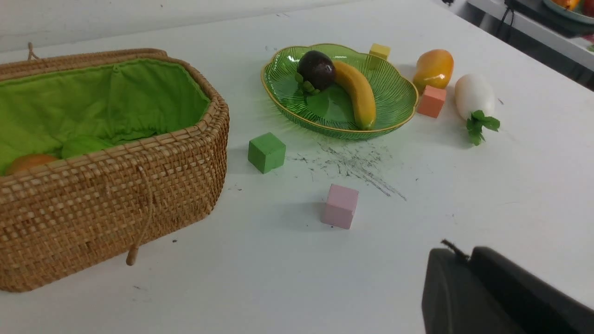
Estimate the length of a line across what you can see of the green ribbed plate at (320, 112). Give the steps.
True size ≈ 24.5 cm
Edges: (263, 67), (412, 116)
Size in pixels = √((412 - 263)² + (116 - 67)²) = 157 px
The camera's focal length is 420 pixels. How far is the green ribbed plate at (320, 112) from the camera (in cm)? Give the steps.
Depth = focal length × true size / size in pixels = 420 × 24.5 / 157 = 65.5 cm
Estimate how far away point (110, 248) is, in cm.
40.5
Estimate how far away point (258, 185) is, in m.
0.537
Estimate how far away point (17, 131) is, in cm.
42.2
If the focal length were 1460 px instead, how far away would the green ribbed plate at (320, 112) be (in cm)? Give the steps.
Depth = focal length × true size / size in pixels = 1460 × 24.5 / 157 = 227.8 cm
